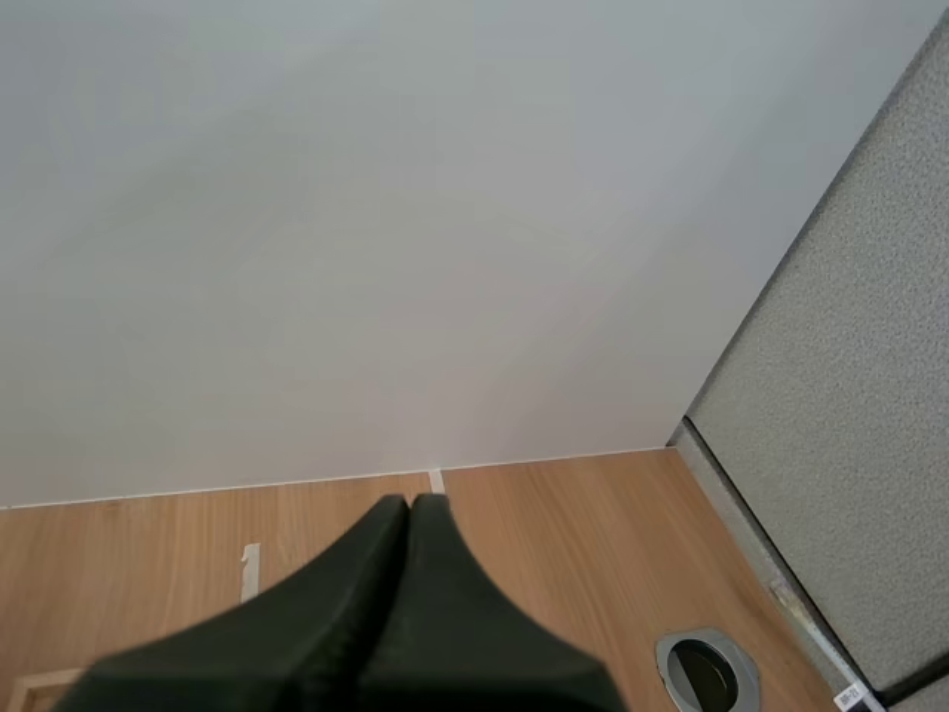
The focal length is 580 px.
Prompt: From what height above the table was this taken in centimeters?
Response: 44.2 cm

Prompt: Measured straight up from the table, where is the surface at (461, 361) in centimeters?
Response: 14.6 cm

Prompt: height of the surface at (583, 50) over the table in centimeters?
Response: 38.0 cm

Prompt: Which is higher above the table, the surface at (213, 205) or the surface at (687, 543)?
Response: The surface at (213, 205)

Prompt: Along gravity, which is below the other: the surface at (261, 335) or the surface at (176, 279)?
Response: The surface at (261, 335)

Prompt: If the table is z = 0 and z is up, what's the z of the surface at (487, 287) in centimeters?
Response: 22.0 cm

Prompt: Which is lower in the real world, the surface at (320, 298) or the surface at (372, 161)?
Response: The surface at (320, 298)

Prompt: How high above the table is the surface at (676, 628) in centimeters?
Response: 0.0 cm

